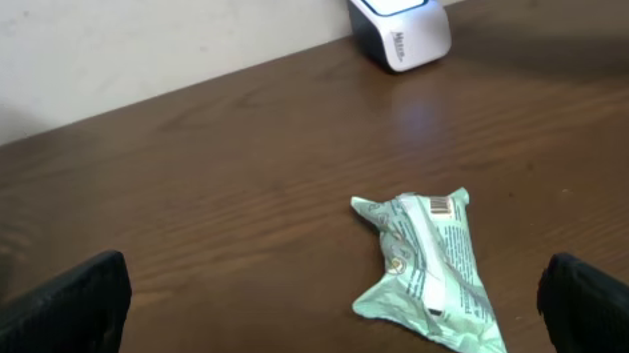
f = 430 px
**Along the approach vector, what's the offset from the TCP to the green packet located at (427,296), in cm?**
9.5 centimeters

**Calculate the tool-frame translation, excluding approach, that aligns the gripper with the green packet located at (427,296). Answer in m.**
right by 0.052 meters, then down by 0.112 meters

